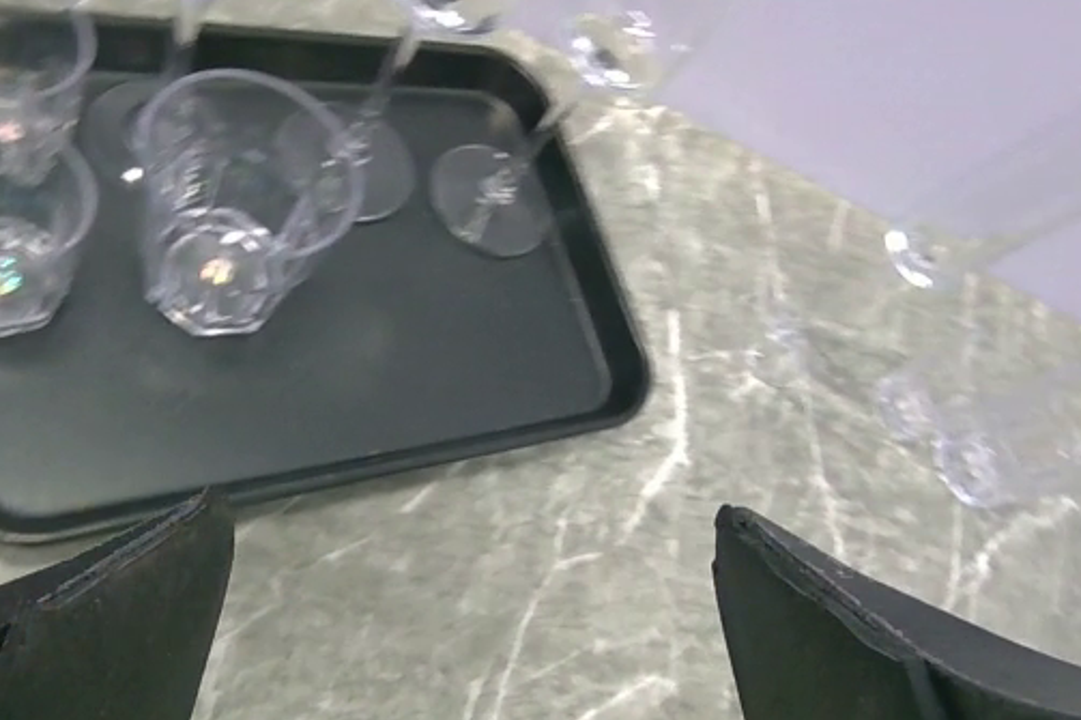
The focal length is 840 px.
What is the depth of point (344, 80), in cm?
46.5
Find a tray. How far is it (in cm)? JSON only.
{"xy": [424, 351], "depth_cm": 43.1}
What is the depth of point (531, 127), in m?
0.511
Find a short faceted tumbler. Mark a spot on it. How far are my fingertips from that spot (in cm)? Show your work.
Where the fingertips would meet: pixel (470, 520), depth ≈ 14.9 cm
Short faceted tumbler: pixel (237, 226), depth ≈ 40.2 cm
Forward = object depth - fingertip depth = 40.2 - 14.9 = 25.3 cm
Right of the fingertips ≈ -12.2 cm
Down from the fingertips ≈ -11.0 cm
Total distance = √(forward² + right² + down²) = √(25.3² + (-12.2)² + (-11.0)²) = 30.2 cm
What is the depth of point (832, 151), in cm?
62.1
